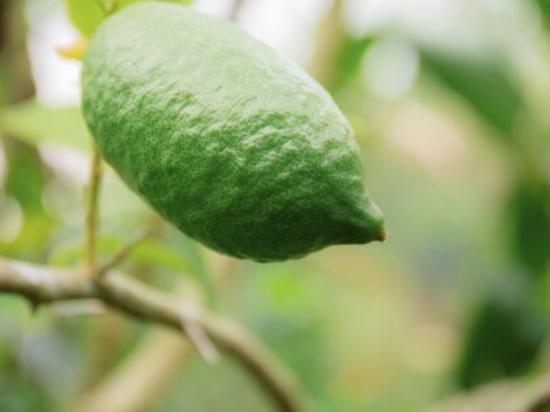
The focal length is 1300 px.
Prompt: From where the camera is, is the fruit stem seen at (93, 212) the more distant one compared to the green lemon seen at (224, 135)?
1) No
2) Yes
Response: 2

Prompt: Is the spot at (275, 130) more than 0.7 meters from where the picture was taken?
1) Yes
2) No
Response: 2

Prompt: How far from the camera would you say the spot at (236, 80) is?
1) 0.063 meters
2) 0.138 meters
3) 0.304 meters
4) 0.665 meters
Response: 3

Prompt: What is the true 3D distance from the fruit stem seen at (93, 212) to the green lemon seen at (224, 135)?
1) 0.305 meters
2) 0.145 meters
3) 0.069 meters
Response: 3

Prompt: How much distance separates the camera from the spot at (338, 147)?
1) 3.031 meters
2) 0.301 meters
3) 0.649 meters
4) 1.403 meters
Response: 2

